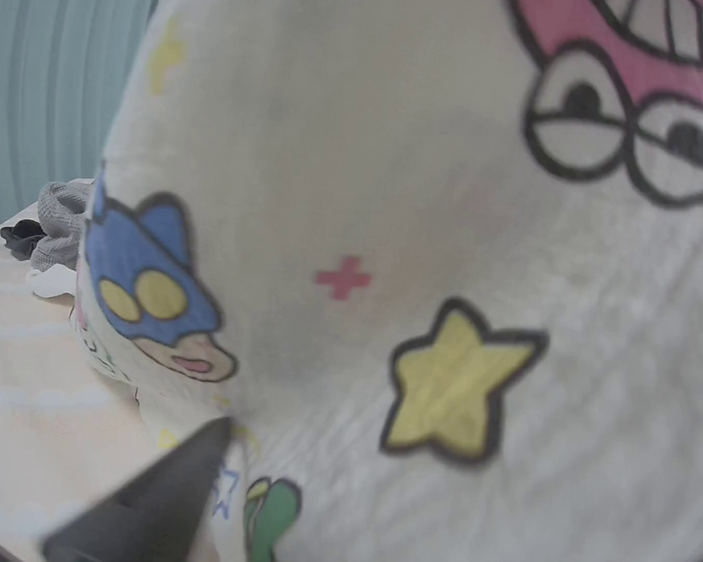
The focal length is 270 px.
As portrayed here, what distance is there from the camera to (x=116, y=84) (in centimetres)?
68.0

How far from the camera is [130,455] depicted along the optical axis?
0.089 m

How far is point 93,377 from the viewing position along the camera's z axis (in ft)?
0.375

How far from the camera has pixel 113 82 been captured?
668mm

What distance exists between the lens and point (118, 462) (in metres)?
0.083
